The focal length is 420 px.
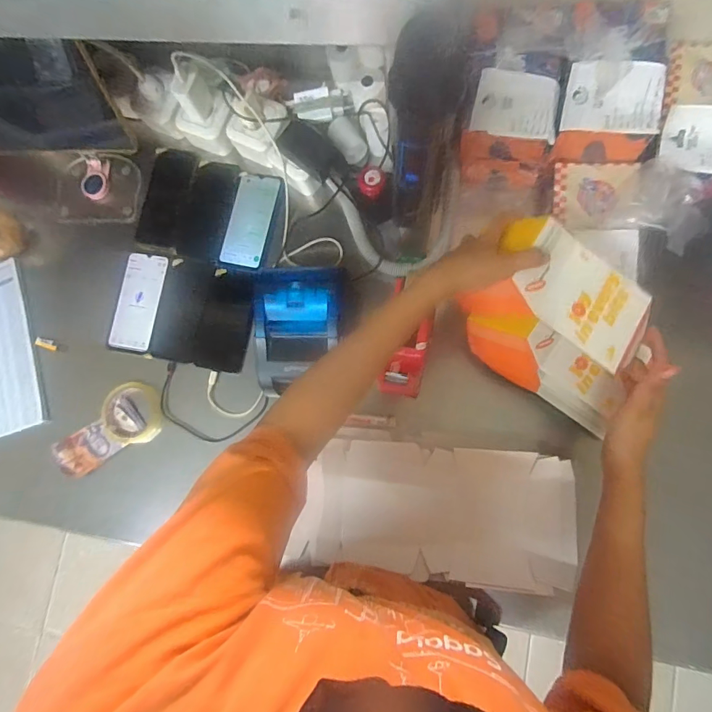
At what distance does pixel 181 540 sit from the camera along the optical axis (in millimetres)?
264

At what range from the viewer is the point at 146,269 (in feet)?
2.31

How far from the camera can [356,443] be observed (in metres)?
0.58

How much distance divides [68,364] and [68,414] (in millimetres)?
89

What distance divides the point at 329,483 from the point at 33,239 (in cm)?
67.4

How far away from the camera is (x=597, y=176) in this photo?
1.896ft

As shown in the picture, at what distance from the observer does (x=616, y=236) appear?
1.776ft

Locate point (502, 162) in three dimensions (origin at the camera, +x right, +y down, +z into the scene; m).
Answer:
(0.205, -0.266, 0.596)

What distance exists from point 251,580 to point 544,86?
63.7 cm

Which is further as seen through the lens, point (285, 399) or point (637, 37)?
point (637, 37)

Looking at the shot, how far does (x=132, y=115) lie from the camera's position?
733 millimetres

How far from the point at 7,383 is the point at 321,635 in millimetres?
742

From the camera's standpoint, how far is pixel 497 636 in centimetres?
49.3

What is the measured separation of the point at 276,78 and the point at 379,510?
0.70 meters

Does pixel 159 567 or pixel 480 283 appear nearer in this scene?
pixel 159 567

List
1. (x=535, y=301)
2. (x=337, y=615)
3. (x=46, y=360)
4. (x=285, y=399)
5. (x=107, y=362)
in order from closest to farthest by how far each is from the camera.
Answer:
(x=337, y=615), (x=285, y=399), (x=535, y=301), (x=46, y=360), (x=107, y=362)

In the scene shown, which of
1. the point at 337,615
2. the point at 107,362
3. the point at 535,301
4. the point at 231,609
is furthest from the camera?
the point at 107,362

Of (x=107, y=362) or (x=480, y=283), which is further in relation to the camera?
(x=107, y=362)

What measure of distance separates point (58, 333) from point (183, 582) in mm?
656

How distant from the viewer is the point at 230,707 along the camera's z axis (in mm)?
196

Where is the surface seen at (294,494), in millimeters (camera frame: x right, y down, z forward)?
(-51, 118, 348)

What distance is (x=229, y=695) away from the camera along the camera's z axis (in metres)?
0.20

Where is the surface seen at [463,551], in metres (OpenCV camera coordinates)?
(0.141, 0.256, 0.526)
